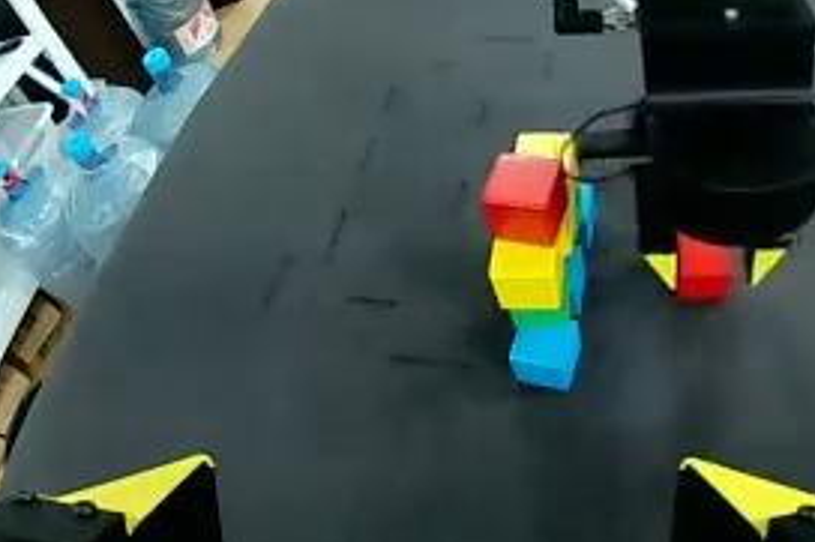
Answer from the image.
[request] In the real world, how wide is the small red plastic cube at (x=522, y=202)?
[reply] 3.6 cm
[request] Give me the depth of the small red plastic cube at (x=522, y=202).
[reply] 27.1 cm
